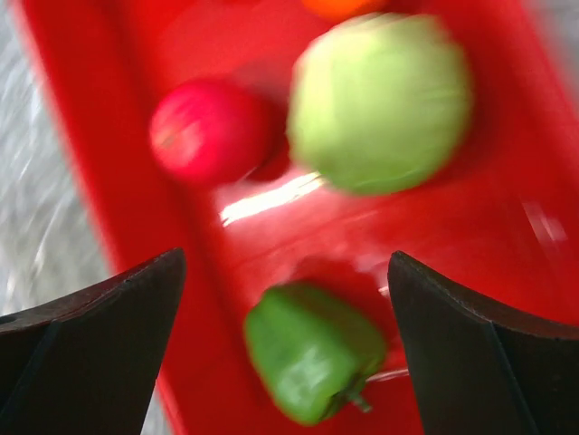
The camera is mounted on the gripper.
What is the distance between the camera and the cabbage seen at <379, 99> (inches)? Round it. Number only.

7

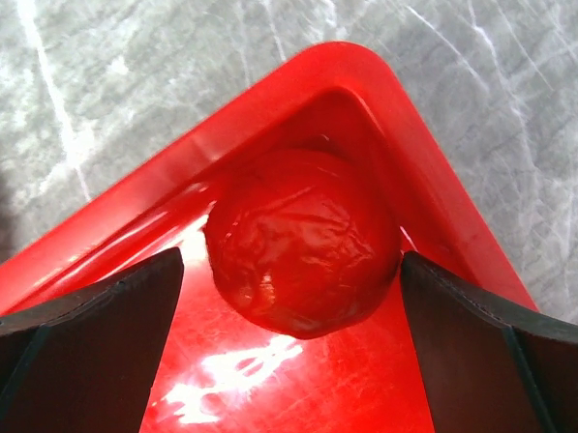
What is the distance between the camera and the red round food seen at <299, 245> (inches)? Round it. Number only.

5

